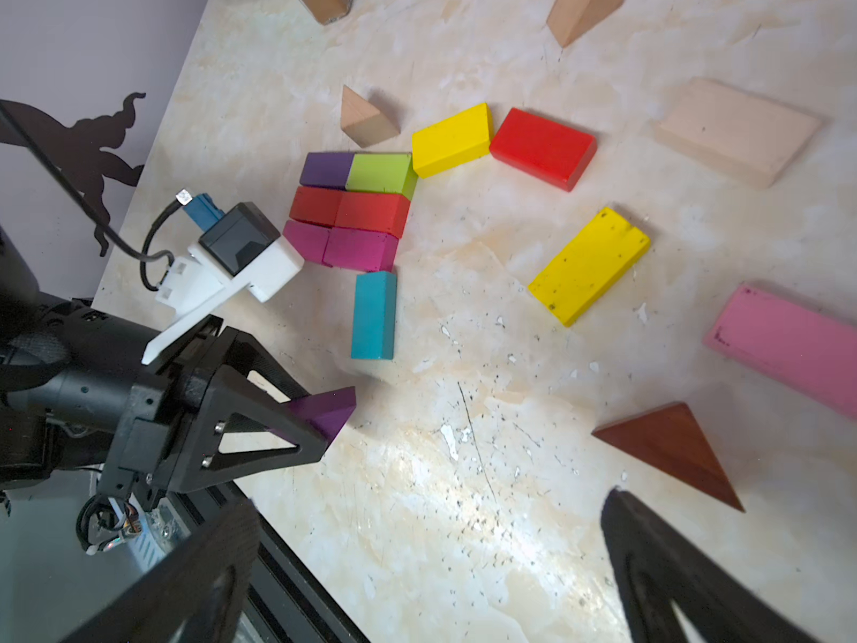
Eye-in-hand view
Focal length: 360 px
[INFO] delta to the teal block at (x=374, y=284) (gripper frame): 0.043 m left; 0.021 m down; 0.195 m forward
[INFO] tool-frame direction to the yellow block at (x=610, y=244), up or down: up
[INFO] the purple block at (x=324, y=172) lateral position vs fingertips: 0.098 m left
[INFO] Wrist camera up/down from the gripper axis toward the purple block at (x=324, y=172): up
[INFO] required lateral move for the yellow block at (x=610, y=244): right
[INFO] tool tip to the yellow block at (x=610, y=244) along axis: 0.136 m
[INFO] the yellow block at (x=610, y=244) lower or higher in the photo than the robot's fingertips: higher
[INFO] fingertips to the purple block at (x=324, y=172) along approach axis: 0.288 m
